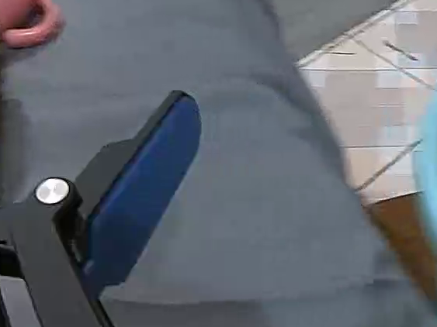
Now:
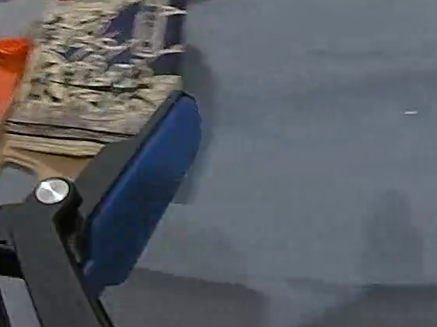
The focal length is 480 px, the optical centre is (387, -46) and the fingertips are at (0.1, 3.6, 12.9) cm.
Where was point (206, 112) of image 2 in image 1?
[21, 155]
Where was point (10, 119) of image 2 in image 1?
out of view
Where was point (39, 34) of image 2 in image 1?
out of view
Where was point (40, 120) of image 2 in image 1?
out of view
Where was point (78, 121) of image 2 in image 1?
out of view
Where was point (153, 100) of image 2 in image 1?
out of view
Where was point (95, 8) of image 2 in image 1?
out of view
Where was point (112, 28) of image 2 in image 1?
out of view
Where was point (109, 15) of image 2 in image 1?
out of view
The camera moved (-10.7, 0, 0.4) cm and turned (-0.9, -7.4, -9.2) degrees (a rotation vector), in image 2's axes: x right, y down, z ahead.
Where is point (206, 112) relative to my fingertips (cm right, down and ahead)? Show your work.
Same point in image 1: (21, 155)
Lens distortion: too large to triangulate
Depth ≈ 22.0 cm
Right of the camera ≈ -9.1 cm
Down from the camera ≈ 8.0 cm
Offset = (right, down, depth) - fingertips = (-9.1, 8.0, 22.0) - (0.1, 3.6, 12.9) = (-9.2, 4.4, 9.1) cm
Is that point where the fingertips would close? no
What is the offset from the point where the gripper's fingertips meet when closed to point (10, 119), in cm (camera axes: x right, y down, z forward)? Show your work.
Same point in image 1: out of view, so can't triangulate
Depth ≈ 17.2 cm
Right of the camera ≈ -18.7 cm
Down from the camera ≈ 8.2 cm
Offset = (right, down, depth) - fingertips = (-18.7, 8.2, 17.2) - (0.1, 3.6, 12.9) = (-18.8, 4.6, 4.3) cm
Is that point where the fingertips would close? no
